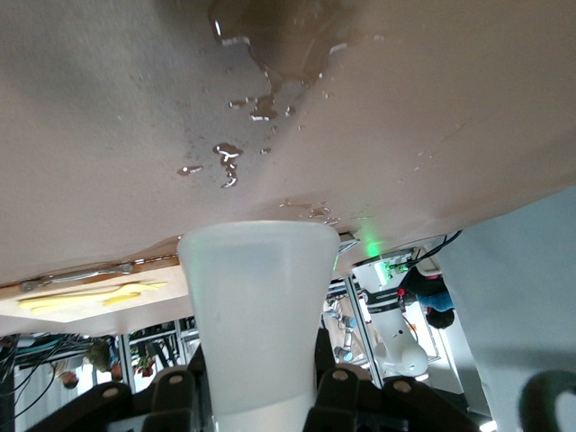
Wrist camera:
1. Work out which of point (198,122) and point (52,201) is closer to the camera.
Point (198,122).
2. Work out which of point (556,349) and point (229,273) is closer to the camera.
Point (229,273).
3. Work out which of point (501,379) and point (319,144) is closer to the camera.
Point (319,144).
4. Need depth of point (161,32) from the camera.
13 cm.
